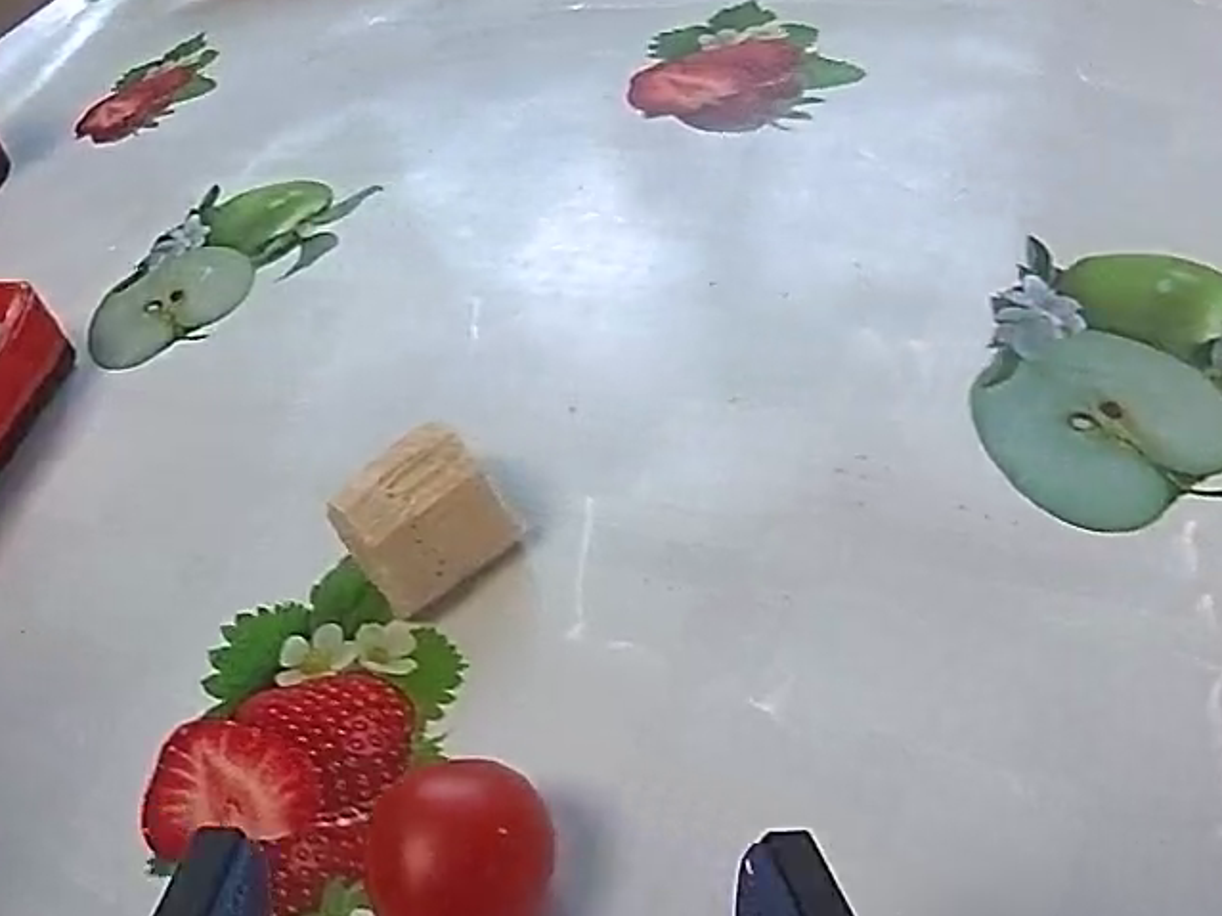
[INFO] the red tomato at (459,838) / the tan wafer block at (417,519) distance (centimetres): 7
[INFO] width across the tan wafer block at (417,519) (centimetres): 3
